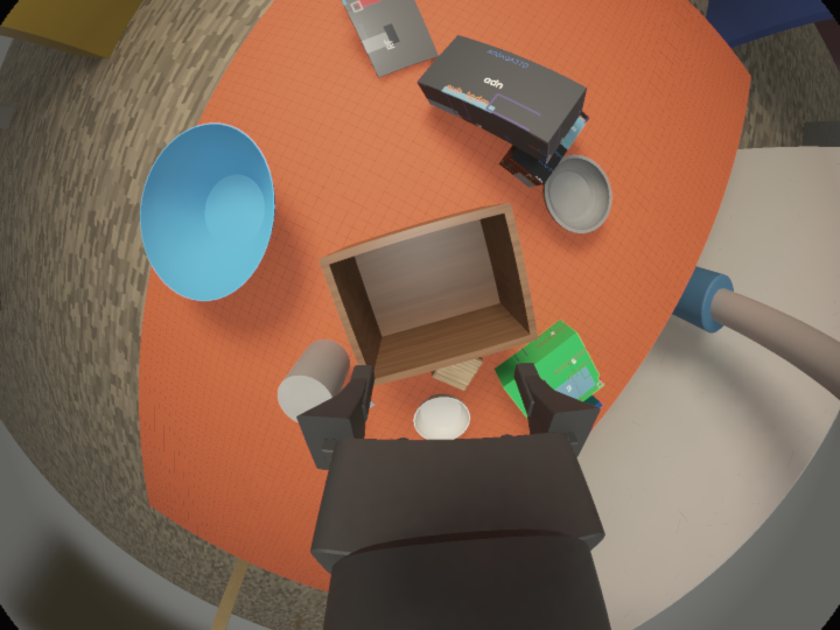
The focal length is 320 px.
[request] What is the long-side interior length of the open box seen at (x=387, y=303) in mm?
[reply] 128 mm
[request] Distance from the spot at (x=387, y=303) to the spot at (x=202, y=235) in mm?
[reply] 224 mm
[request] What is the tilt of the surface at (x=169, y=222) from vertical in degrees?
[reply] 32°
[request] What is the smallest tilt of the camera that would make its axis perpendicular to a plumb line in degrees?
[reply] 72°
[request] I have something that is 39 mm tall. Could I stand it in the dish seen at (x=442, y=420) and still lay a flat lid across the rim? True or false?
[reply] false
